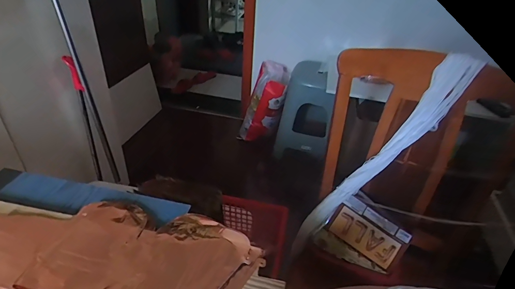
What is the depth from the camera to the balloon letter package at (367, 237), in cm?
84.1
